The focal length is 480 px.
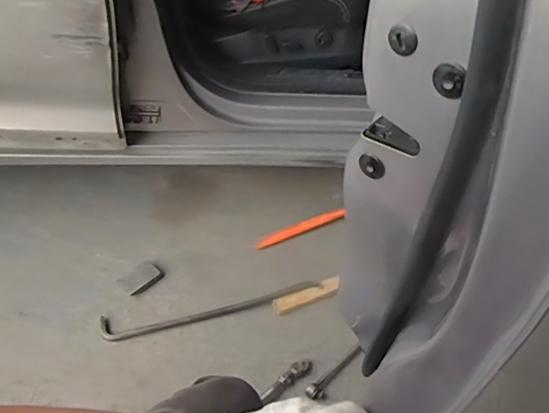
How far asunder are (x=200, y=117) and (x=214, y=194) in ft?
1.19

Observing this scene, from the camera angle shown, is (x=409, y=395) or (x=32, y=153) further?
(x=32, y=153)

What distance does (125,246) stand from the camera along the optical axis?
1223 mm

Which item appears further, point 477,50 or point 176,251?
point 176,251

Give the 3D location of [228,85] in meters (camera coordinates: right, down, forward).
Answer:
(-0.101, -0.267, 1.062)

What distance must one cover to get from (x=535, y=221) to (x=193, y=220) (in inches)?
44.17

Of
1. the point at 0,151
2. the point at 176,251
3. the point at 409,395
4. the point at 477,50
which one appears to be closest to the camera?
the point at 477,50

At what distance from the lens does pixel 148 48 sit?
3.040ft

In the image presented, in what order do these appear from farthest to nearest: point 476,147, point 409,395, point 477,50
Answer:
point 409,395, point 476,147, point 477,50

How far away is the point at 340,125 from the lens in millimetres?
1145

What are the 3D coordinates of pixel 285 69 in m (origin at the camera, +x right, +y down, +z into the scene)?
(0.027, -0.331, 1.167)

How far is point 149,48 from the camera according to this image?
926mm

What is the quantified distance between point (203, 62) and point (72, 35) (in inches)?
11.13

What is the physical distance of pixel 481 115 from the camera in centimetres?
22.5

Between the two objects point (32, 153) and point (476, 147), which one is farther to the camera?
point (32, 153)

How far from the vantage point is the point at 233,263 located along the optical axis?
120.3 centimetres

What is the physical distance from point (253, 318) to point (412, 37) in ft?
3.06

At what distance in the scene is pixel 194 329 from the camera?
3.511 ft

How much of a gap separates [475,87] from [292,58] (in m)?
1.00

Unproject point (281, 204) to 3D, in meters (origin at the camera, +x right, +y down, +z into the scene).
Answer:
(0.020, -0.004, 1.314)

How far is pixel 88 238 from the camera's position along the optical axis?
4.036 feet

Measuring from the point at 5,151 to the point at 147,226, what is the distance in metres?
0.39

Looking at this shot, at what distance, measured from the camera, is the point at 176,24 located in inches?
38.05
